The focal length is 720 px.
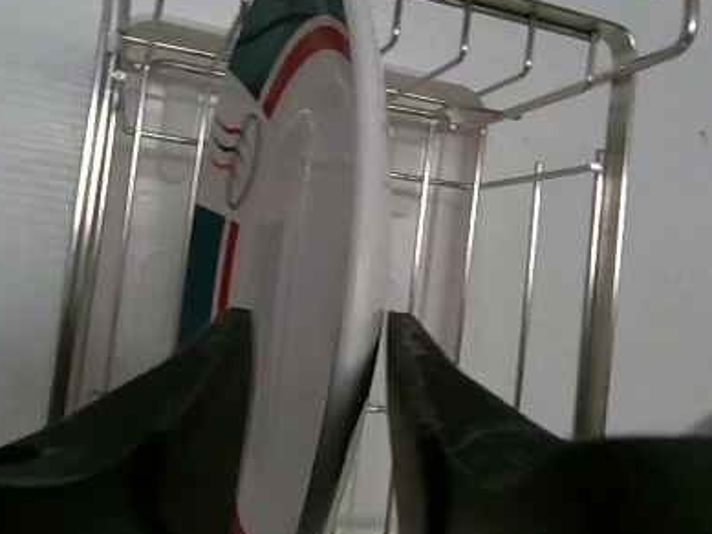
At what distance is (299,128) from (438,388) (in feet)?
0.354

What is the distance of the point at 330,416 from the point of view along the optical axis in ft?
0.432

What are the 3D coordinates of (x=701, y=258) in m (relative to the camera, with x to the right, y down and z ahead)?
(0.211, -0.005, 0.441)

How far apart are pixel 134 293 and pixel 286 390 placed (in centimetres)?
18.0

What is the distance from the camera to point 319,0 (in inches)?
6.93

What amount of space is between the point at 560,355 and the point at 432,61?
0.586ft

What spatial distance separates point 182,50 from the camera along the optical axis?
0.317 m

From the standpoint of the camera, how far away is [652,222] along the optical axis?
42.9cm

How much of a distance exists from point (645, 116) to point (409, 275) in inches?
7.16

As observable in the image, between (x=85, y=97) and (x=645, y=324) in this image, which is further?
(x=645, y=324)

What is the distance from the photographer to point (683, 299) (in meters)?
0.437

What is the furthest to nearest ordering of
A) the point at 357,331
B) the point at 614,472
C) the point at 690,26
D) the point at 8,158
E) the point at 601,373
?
the point at 8,158 → the point at 601,373 → the point at 690,26 → the point at 357,331 → the point at 614,472

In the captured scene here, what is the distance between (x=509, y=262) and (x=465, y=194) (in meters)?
0.045

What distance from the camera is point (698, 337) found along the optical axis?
44.1 cm

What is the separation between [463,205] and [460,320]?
0.062 meters

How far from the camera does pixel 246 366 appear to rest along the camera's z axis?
108 mm

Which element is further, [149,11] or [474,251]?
[474,251]

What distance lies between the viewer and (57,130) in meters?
0.321

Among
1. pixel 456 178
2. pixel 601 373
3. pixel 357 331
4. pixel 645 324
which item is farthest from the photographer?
pixel 645 324

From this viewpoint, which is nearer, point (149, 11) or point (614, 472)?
point (614, 472)

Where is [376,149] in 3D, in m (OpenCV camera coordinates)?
(0.004, -0.023, 0.140)

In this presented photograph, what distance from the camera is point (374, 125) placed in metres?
0.142

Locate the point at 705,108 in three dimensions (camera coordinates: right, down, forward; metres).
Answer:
(0.215, -0.098, 0.441)
